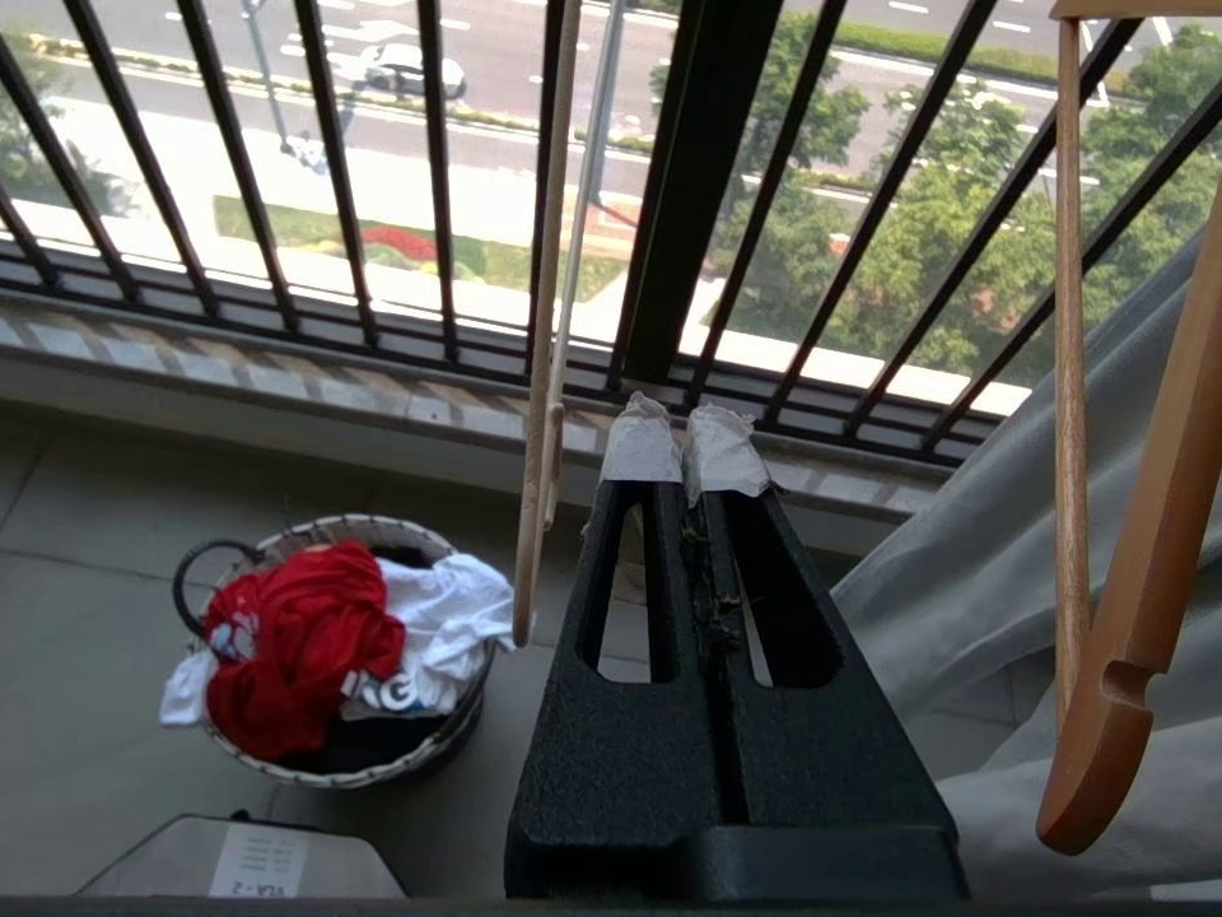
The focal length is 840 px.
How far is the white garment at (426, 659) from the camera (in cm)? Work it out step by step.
Real size ≈ 18.5 cm
Opposite edges: (425, 568), (428, 715)
Apparent size = sqrt((428 - 425)^2 + (715 - 568)^2) = 147 px
Distance = focal length * real size / apparent size = 840 * 18.5 / 147 = 105.7 cm
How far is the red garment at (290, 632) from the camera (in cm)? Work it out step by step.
Real size ≈ 19.8 cm
Opposite edges: (264, 571), (328, 722)
Apparent size = sqrt((328 - 264)^2 + (722 - 571)^2) = 164 px
Distance = focal length * real size / apparent size = 840 * 19.8 / 164 = 101.4 cm
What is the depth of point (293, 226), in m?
1.13
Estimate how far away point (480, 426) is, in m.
1.28
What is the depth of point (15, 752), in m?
1.25
